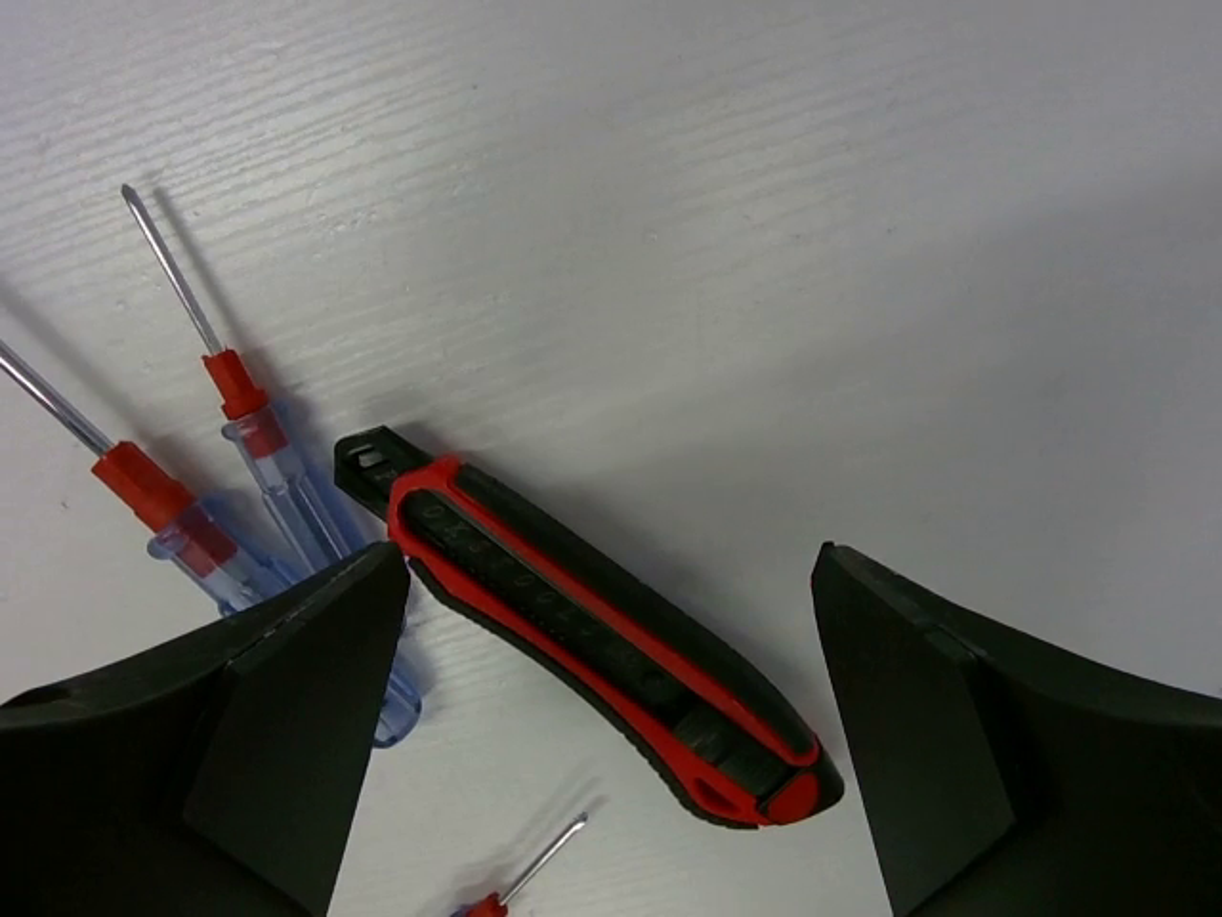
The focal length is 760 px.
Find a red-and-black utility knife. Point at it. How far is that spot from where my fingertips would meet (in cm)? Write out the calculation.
Where the fingertips would meet: pixel (604, 561), depth: about 14.9 cm
Red-and-black utility knife: pixel (736, 753), depth: about 19.4 cm
Forward = object depth - fingertip depth = 19.4 - 14.9 = 4.5 cm
Right of the fingertips: about 3.4 cm
Down from the fingertips: about 5.6 cm
Straight-line distance = sqrt(forward^2 + right^2 + down^2) = sqrt(4.5^2 + 3.4^2 + 5.6^2) = 7.9 cm
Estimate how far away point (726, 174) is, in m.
0.169
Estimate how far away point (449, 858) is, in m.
0.229
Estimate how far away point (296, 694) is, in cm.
10.1
